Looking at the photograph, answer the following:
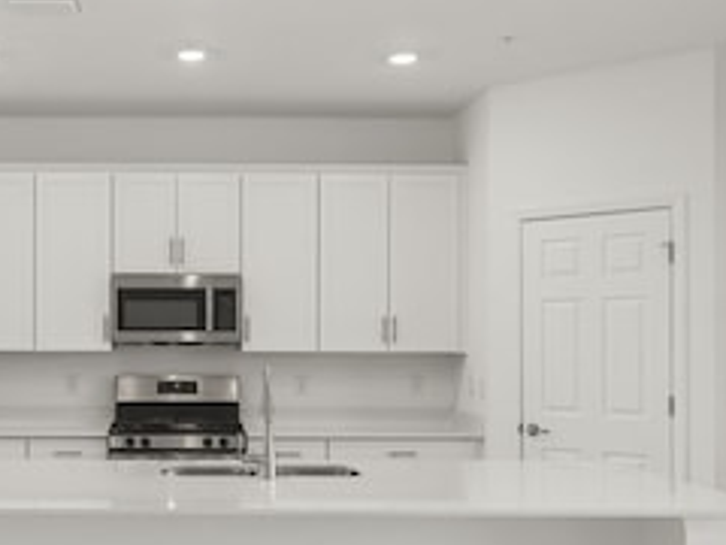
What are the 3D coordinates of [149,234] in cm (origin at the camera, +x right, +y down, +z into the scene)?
(-118, -21, 541)

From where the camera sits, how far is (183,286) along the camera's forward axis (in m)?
5.33

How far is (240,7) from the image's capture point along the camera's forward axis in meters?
4.02

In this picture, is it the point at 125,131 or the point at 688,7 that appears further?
the point at 125,131

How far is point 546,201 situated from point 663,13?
1130mm

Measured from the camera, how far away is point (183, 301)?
533cm

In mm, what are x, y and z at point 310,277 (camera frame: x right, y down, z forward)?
(-312, 33, 5560)

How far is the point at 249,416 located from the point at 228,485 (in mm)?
2790

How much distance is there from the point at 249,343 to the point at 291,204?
80 centimetres

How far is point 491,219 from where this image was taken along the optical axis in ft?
17.7

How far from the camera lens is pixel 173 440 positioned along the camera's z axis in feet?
16.9

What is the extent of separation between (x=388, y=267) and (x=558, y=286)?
0.93 m

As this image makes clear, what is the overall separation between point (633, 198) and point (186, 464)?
8.46 ft

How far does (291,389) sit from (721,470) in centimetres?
226

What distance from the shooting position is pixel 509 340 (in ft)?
17.3

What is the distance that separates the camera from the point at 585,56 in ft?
16.2

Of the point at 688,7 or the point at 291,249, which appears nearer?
the point at 688,7

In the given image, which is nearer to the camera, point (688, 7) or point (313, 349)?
point (688, 7)

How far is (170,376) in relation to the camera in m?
5.53

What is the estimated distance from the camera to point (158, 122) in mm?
5743

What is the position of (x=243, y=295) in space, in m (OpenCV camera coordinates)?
(-0.67, 0.13, 5.46)
